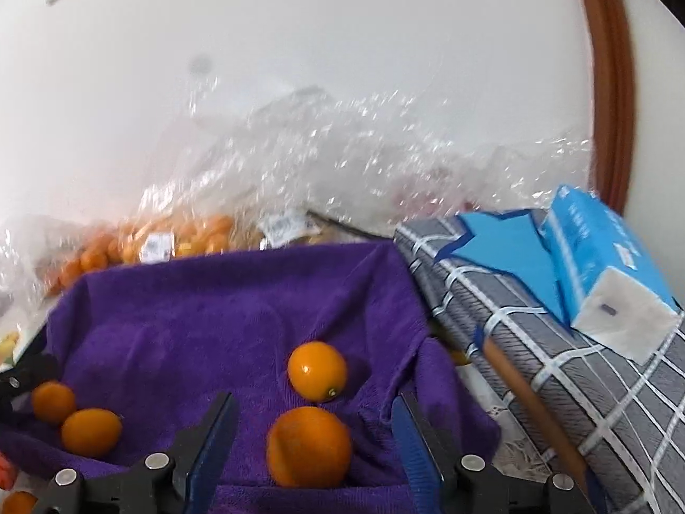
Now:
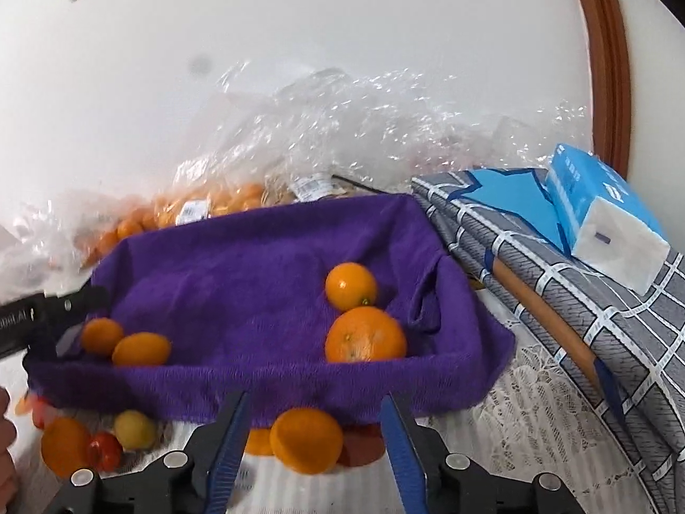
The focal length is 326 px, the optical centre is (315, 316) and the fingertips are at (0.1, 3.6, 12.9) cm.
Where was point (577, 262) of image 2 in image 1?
[577, 336]
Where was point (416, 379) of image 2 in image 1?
[382, 508]
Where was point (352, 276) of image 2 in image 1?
[318, 360]
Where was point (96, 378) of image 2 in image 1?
[48, 457]
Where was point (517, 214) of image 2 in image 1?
[513, 273]
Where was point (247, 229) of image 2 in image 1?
[210, 276]
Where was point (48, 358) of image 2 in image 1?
[3, 419]
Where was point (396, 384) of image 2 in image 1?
[359, 509]
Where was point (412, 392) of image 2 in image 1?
out of view
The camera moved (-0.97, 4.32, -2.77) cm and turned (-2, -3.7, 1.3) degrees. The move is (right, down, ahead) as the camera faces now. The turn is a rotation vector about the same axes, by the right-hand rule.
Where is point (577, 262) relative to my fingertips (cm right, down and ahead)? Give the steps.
Match in image 1: (577, 336)
Lens distortion: too large to triangulate
Depth ≈ 18.0 cm
Right of the camera ≈ 19.3 cm
Down from the camera ≈ -3.9 cm
Offset = (right, down, depth) − fingertips = (19.3, -3.9, 18.0) − (0.1, 3.6, 12.9) = (19.2, -7.5, 5.1) cm
If I closed now, would that point be between the fingertips? no
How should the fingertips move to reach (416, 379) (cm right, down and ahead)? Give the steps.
Match in image 1: (382, 508)
Lens distortion: too large to triangulate
Depth ≈ 13.9 cm
Right of the camera ≈ 4.5 cm
Down from the camera ≈ 2.9 cm
Offset = (right, down, depth) − fingertips = (4.5, 2.9, 13.9) − (0.1, 3.6, 12.9) = (4.4, -0.7, 1.0) cm
If I closed now, would that point be between the fingertips? maybe
